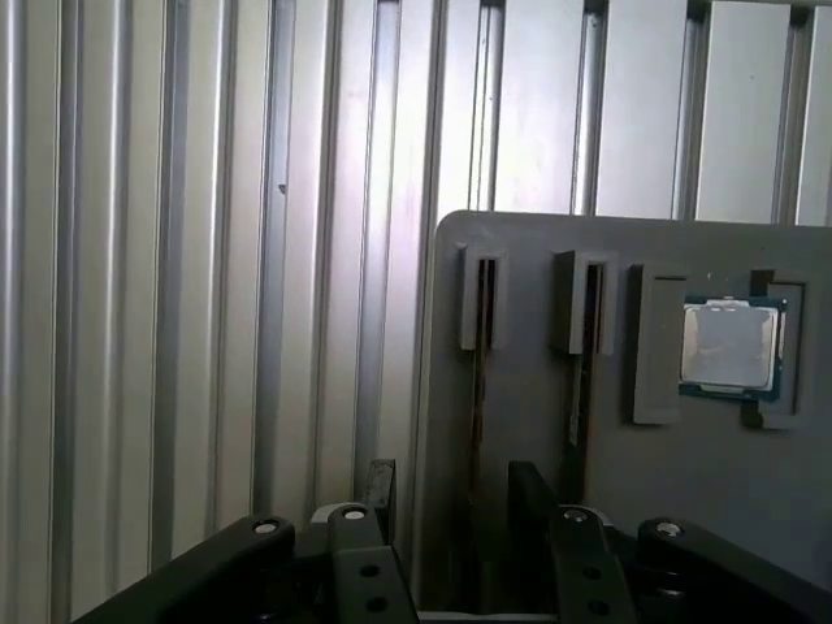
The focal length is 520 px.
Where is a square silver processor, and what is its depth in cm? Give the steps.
Location: (729, 350)
Edge pixels: (685, 343), (778, 349)
Apparent span = √((778 - 685)² + (349 - 343)²) = 93 px
Physical span ≈ 3.1 cm
Depth = focal length × physical span / apparent span = 520 × 3.1 / 93 = 17.3 cm
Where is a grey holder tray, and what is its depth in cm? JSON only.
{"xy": [741, 468], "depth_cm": 19.3}
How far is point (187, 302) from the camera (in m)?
0.197
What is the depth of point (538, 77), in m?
0.193
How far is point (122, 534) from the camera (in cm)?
20.2
